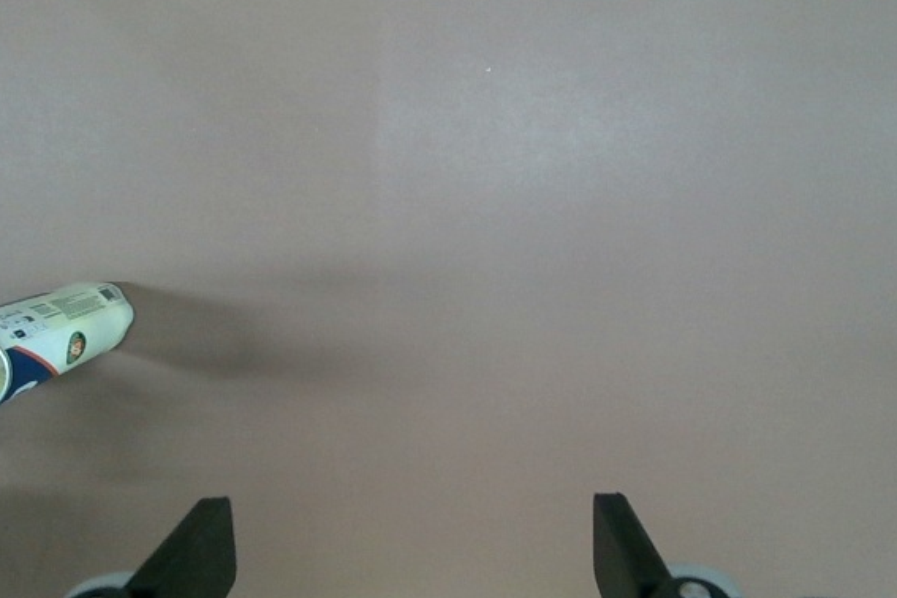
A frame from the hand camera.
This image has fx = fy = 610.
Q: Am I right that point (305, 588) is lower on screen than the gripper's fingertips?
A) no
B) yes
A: B) yes
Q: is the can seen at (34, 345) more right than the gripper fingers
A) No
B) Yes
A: A) No
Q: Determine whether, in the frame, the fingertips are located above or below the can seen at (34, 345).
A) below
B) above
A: A) below
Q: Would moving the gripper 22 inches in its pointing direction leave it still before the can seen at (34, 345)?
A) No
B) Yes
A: A) No
